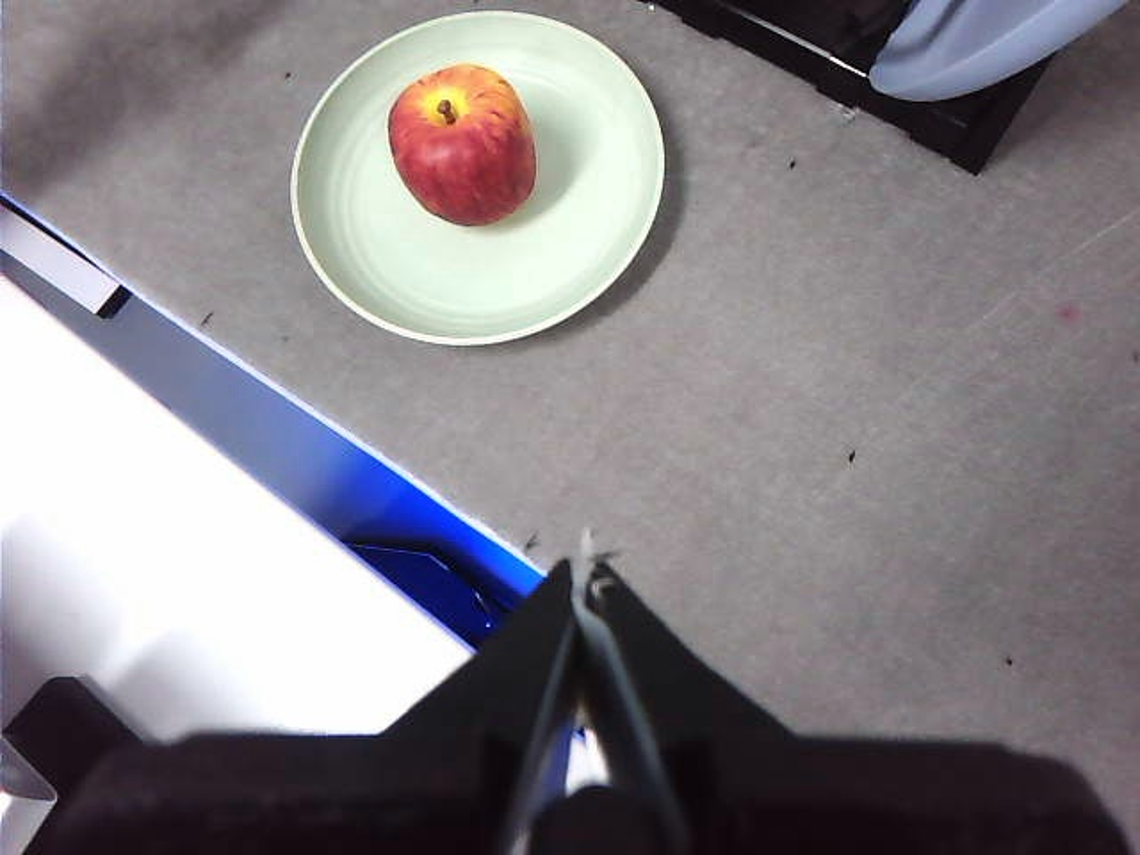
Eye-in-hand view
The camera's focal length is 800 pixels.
Width-wise, the apple located at <460, 138> comes in at 0.069 m.
In camera coordinates, the green plate located at <424, 276> has a depth of 0.429 m.
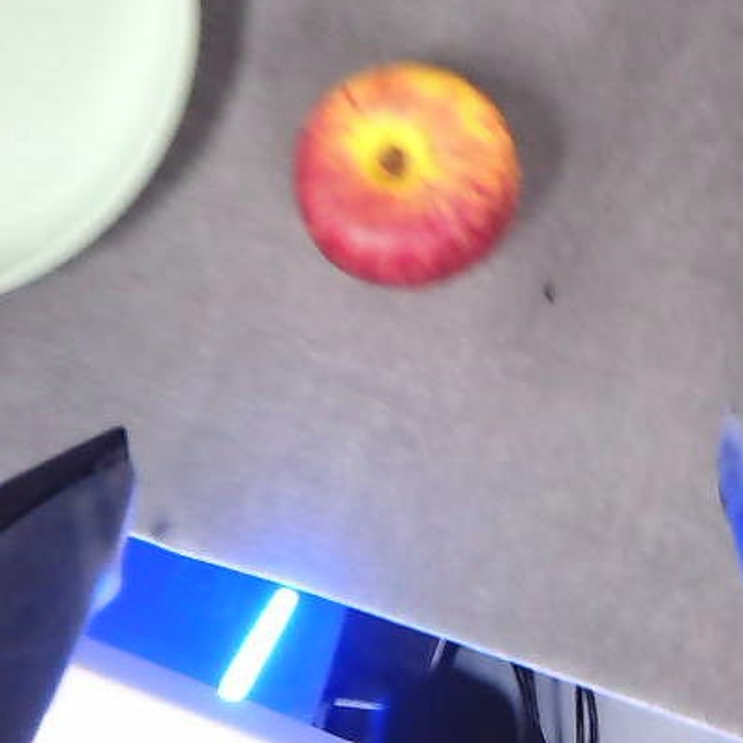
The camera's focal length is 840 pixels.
In camera coordinates, the apple located at <406, 156> has a depth of 0.251 m.
